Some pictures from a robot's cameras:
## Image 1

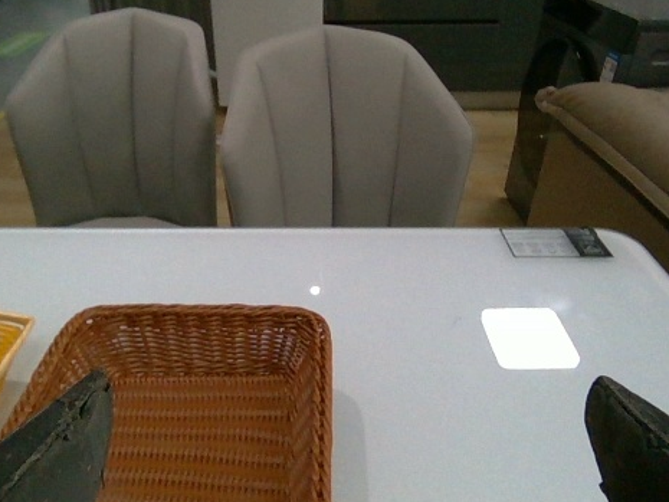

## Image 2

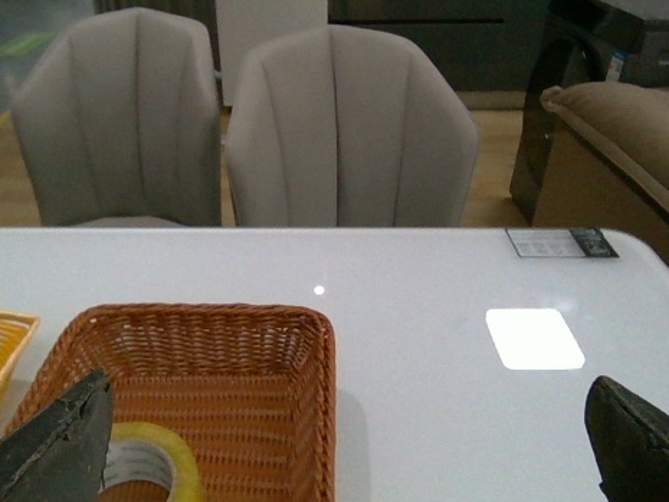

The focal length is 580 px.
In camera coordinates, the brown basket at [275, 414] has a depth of 0.511 metres.
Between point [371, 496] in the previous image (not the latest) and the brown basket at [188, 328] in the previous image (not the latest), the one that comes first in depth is point [371, 496] in the previous image (not the latest).
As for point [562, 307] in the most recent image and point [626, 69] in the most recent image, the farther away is point [626, 69] in the most recent image.
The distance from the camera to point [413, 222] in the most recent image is 1.124 metres.
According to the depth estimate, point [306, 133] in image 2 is 1.055 metres from the camera.
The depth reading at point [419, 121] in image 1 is 1.043 metres.
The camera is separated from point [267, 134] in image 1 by 1.034 metres.
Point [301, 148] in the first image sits 1.064 metres from the camera.
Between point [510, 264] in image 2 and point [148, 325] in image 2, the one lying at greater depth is point [510, 264] in image 2.
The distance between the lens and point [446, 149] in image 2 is 1.049 metres.
